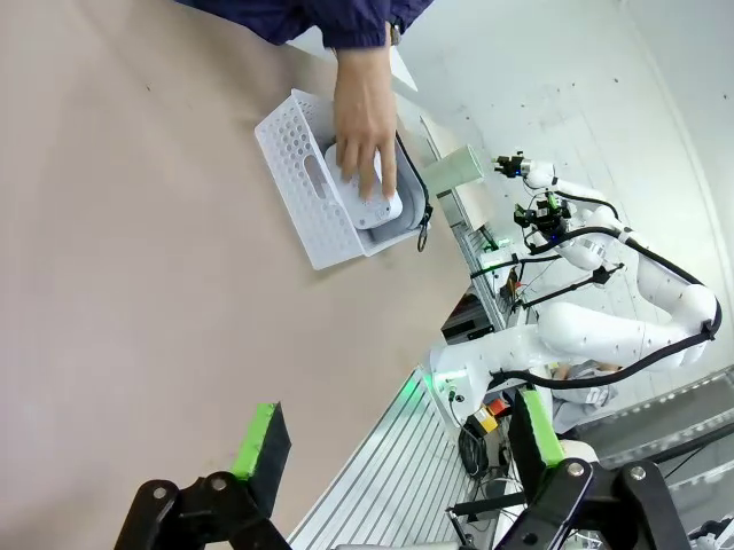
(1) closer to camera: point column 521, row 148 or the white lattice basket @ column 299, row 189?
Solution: Between point column 521, row 148 and the white lattice basket @ column 299, row 189, the lens is nearest to the white lattice basket @ column 299, row 189.
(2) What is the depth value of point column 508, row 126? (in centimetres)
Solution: The range from the camera to point column 508, row 126 is 327.1 centimetres.
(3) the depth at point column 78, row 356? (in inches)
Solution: Point column 78, row 356 lies at roughly 8.7 inches from the camera.
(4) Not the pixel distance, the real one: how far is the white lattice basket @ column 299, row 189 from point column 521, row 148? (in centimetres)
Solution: The Euclidean distance from the white lattice basket @ column 299, row 189 to point column 521, row 148 measures 331.6 centimetres.
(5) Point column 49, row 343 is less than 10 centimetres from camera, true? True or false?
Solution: False
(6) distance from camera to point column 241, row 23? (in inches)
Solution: Point column 241, row 23 has a depth from the camera of 21.3 inches.
